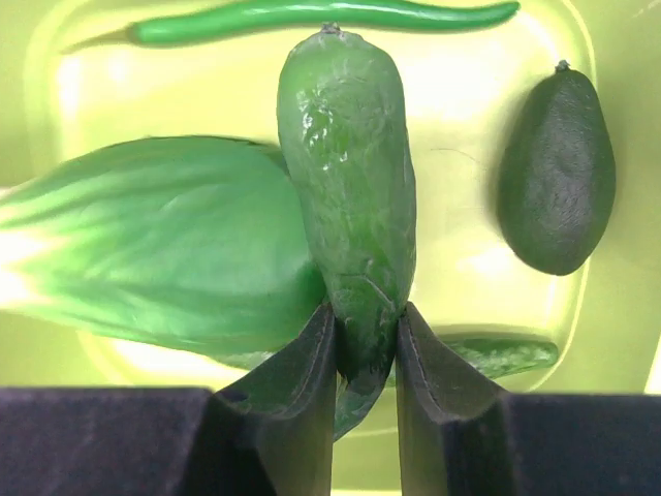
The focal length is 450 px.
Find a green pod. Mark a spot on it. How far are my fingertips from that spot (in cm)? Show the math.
Where the fingertips would meet: at (367, 310), depth ≈ 14.9 cm
Green pod: at (177, 269), depth ≈ 16.3 cm
Forward = object depth - fingertip depth = 16.3 - 14.9 = 1.4 cm
Right of the fingertips ≈ -7.0 cm
Down from the fingertips ≈ -1.3 cm
Straight-line distance = √(forward² + right² + down²) = √(1.4² + (-7.0)² + (-1.3)²) = 7.3 cm
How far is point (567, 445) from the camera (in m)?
0.031
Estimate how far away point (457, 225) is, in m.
0.269
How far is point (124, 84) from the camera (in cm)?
26.0
